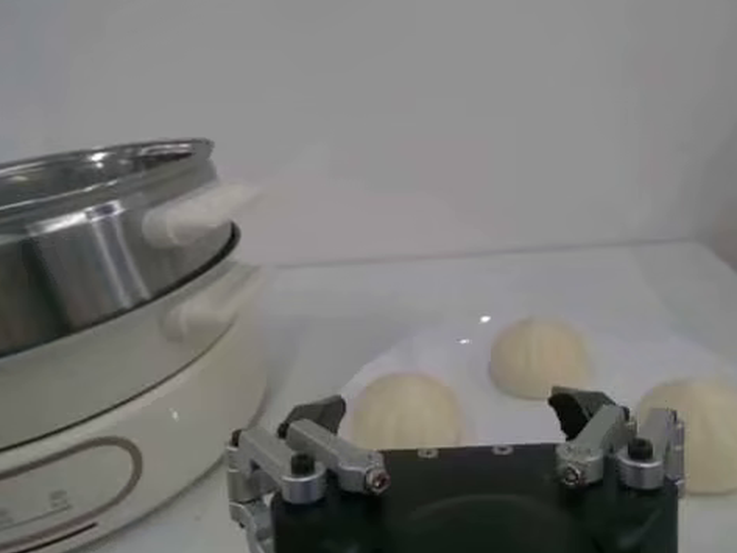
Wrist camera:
Input: Now find how far the surface at (2, 78) is from the surface at (594, 84).
Output: ~79.0 cm
Input: Now find how far the surface at (114, 407) is from the surface at (278, 290).
Output: ~38.0 cm
Input: Now find how far the surface at (360, 331) is from the surface at (289, 77).
Output: ~34.8 cm
